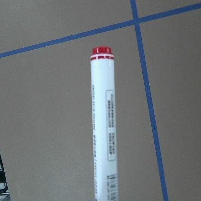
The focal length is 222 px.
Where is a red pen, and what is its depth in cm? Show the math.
Position in the image: (102, 123)
Edge pixels: (92, 128), (115, 127)
Apparent span = √((115 − 92)² + (128 − 127)²) = 23 px
Real span ≈ 1.4 cm
Distance = focal length × real span ÷ apparent span = 222 × 1.4 ÷ 23 = 13.5 cm
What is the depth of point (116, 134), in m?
0.488
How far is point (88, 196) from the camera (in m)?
0.530
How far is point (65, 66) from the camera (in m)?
0.499
